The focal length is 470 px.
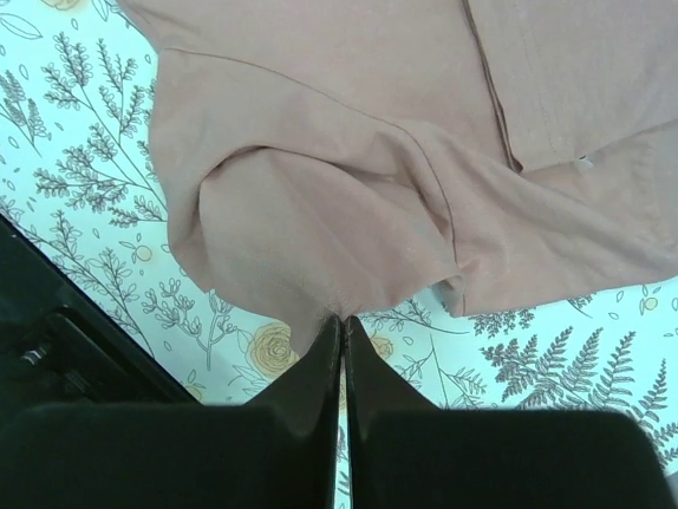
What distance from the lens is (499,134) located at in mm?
239

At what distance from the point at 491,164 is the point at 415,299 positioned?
0.085m

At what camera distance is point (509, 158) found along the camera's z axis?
0.791 ft

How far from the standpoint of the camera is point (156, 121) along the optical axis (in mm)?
231

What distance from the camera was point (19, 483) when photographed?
0.100 feet

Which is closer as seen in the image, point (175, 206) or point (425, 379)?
point (175, 206)

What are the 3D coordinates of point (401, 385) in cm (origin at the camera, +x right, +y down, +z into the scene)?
(1.2, 2.5, 8.9)

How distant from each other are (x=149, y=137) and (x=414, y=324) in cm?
17.4

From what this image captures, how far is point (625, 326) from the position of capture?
266 millimetres

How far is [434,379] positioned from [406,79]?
172 mm

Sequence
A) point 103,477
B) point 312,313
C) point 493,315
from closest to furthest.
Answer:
point 103,477 < point 312,313 < point 493,315

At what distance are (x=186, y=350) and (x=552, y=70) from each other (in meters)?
0.253

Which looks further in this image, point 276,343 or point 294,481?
point 276,343

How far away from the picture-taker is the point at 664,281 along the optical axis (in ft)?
0.847

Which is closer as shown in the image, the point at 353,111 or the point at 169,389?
the point at 353,111

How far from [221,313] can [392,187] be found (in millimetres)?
123

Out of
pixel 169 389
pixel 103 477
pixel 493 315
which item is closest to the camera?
pixel 103 477

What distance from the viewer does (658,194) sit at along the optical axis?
24.3cm

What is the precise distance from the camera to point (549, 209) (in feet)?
0.775

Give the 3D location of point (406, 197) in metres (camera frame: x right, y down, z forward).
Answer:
(0.035, -0.029, 0.236)

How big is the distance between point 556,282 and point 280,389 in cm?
21.4

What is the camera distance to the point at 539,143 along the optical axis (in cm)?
23.7

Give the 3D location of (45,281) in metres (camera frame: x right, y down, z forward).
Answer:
(-0.171, 0.016, 0.271)
